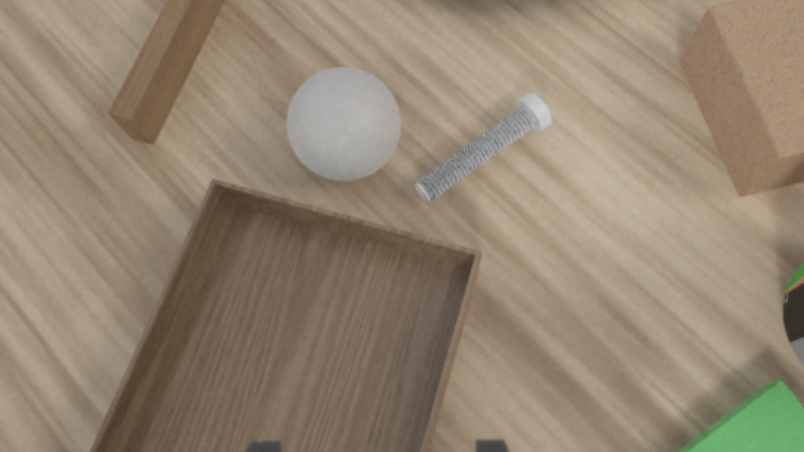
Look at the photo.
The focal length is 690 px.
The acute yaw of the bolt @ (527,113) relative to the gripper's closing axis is 37 deg.
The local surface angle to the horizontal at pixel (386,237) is 89 deg.
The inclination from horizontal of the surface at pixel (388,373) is 0 deg.
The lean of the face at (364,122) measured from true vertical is 52 deg.
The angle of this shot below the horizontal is 70 deg.
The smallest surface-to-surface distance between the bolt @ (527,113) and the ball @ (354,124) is 0.013 meters.
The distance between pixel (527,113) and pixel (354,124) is 0.072 meters.
